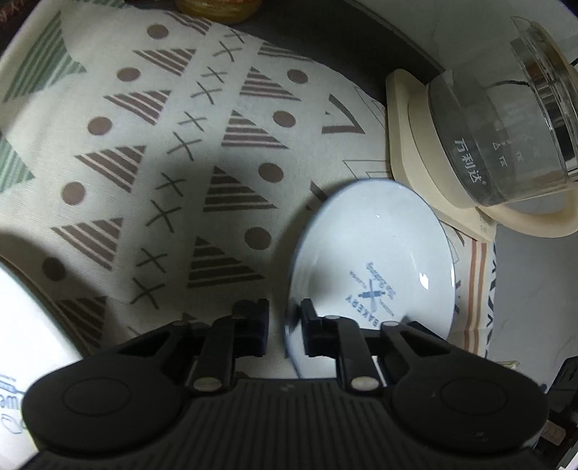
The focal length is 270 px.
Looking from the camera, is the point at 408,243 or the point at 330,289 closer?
the point at 330,289

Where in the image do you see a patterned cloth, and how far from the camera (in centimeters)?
(173,152), 15.2 centimeters

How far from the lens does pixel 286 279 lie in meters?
0.18

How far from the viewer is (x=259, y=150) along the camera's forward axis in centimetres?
17.8

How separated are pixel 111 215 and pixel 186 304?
70 millimetres

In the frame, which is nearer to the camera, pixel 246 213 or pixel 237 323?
pixel 237 323

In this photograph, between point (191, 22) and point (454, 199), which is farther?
point (454, 199)

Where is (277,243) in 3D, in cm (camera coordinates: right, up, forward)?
(-0.6, -0.2, 17.8)

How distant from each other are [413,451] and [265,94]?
216 millimetres

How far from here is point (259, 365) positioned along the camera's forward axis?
6.37 inches

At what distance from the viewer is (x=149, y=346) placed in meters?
0.08

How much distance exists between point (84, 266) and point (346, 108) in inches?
9.11

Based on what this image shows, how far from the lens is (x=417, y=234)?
21.1 centimetres

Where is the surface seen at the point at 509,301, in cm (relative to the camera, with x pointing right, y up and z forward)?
(77.3, -20.9, 67.8)

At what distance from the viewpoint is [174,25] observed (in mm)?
152

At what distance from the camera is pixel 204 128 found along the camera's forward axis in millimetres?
162

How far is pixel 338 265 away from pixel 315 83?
0.15 m

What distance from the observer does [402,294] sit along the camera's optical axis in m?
0.22
